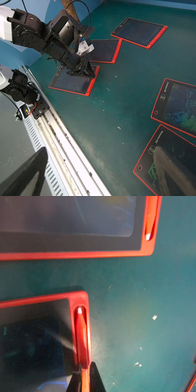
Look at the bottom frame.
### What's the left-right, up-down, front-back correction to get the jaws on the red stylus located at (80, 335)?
4 mm left, 30 mm up, 2 mm forward

